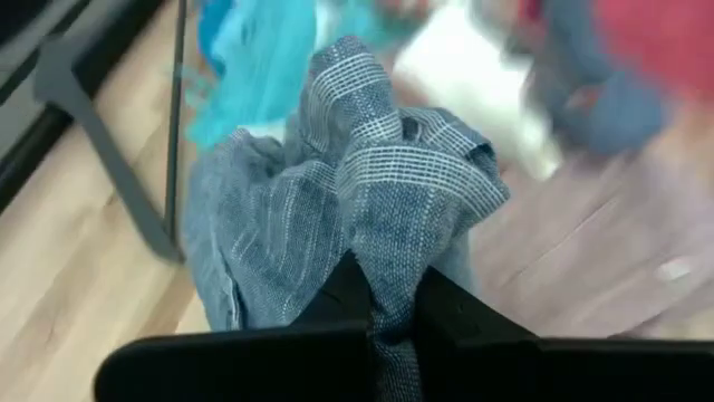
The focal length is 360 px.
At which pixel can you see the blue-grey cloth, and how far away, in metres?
(385,262), 0.081 metres

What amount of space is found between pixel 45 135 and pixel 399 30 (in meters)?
0.386

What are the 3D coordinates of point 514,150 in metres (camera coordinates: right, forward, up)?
(0.122, 0.282, 0.043)

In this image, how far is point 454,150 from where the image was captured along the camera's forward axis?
89 millimetres

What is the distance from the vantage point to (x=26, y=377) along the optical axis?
0.305 metres

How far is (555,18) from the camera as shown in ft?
1.107

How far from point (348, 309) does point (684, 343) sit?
4.7 cm

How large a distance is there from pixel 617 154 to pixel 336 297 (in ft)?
0.975

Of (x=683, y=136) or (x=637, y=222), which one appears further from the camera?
(x=683, y=136)

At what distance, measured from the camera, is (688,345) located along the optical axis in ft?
0.116

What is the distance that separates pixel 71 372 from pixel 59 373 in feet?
0.034

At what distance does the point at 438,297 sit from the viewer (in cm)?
7.4

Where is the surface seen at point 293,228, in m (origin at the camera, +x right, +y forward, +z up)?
(-0.021, 0.116, -0.008)

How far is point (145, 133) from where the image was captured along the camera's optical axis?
0.390 m

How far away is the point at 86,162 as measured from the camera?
37.9 cm

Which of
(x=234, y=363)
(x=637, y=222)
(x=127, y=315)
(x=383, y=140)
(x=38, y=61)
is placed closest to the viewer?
(x=234, y=363)

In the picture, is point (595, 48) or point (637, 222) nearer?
point (637, 222)

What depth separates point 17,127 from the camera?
37.7cm
